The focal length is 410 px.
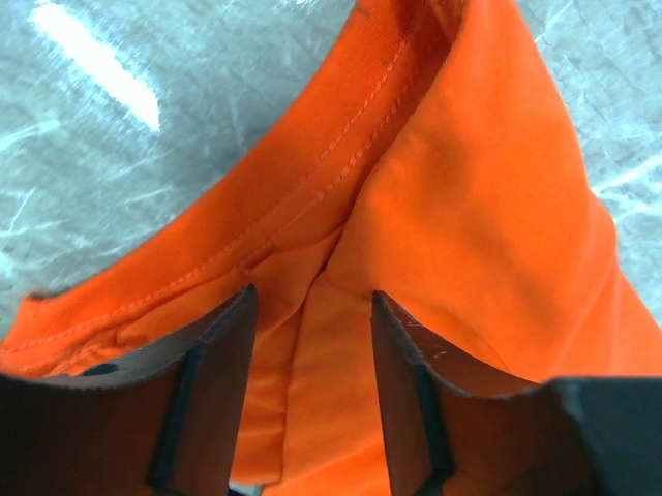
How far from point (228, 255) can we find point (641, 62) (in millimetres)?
167

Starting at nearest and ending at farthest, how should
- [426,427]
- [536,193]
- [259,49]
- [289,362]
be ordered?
[426,427] < [259,49] < [536,193] < [289,362]

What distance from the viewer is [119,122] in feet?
0.404

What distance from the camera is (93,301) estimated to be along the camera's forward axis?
5.63 inches

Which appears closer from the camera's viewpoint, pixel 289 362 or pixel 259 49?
pixel 259 49

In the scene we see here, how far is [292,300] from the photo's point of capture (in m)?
0.150

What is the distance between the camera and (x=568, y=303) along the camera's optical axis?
0.538 feet

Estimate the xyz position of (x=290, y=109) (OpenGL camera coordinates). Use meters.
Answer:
(-0.013, 0.046, -0.130)

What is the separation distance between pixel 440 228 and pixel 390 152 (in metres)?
0.034

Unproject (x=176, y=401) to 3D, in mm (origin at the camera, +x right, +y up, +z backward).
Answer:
(-28, -28, -75)

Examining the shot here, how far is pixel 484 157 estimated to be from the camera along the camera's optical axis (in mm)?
134

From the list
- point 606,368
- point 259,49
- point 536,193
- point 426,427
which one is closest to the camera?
point 426,427

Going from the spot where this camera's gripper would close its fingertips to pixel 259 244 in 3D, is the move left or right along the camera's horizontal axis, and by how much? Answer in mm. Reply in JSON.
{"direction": "left", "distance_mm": 19}

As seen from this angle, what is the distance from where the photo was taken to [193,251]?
0.142 metres

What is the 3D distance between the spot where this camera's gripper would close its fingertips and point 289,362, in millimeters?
36

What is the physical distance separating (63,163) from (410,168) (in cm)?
11.1

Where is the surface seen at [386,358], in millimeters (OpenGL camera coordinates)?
(16, -30, -111)

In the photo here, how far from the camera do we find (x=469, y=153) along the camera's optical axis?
0.133m

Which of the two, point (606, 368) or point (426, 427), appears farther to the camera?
point (606, 368)

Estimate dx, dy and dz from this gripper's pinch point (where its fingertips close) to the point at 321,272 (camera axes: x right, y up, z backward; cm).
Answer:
(0.3, 1.0, -0.1)

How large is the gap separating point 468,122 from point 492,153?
0.57 inches

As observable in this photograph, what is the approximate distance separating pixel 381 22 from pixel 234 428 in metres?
0.130

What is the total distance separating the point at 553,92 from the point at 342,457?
0.173 meters

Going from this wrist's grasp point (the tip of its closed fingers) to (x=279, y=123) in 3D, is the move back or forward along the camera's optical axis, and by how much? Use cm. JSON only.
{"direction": "back", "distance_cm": 1.8}

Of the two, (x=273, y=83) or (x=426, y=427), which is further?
(x=273, y=83)

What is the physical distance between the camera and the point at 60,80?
0.115 meters

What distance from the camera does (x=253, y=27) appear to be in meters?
0.118
